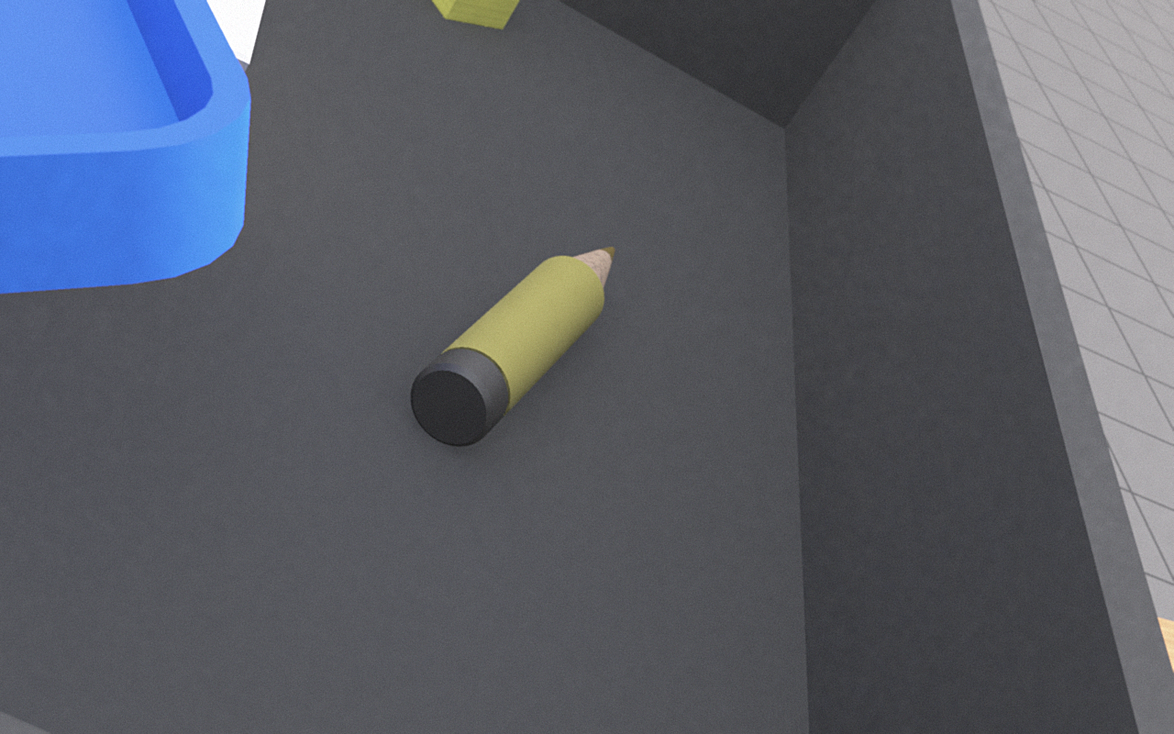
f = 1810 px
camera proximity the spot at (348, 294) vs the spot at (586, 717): spot at (586, 717)
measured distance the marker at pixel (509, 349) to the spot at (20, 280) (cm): 12.6
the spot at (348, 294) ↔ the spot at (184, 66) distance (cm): 10.5
